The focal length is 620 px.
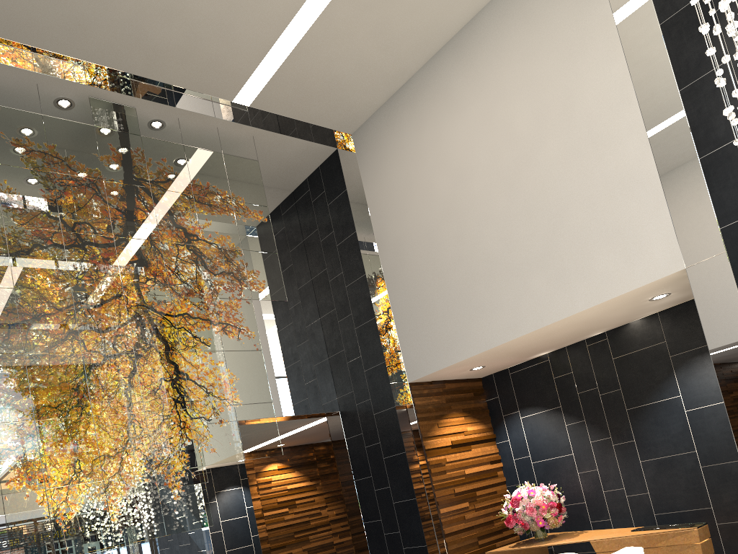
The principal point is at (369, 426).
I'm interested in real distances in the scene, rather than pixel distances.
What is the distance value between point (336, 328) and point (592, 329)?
3246mm

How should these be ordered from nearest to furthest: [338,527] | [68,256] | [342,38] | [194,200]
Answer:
[68,256], [342,38], [194,200], [338,527]

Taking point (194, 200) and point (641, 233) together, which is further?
point (194, 200)

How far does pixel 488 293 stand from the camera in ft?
20.4

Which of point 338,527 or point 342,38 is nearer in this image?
point 342,38

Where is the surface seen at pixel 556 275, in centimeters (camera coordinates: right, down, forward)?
(170, -137, 564)

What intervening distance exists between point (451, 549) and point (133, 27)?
588cm

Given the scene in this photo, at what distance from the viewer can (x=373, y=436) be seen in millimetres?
7761

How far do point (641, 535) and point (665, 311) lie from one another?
224 centimetres

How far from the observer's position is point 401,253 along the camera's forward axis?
280 inches

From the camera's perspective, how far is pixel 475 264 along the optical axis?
632 cm

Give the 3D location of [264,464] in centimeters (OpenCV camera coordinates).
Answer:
(-181, 66, 1070)

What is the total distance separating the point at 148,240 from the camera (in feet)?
19.8

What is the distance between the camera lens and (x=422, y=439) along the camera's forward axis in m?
7.13

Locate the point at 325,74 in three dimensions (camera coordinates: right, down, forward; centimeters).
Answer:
(-45, -363, 642)

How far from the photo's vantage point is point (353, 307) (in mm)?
7833

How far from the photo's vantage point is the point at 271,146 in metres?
7.46

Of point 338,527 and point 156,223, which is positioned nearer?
point 156,223

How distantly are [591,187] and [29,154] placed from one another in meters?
4.92

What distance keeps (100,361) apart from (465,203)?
3.85m

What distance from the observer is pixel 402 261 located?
7.10 meters

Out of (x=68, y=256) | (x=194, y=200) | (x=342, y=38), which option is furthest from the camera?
(x=194, y=200)

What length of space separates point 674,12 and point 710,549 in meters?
4.33
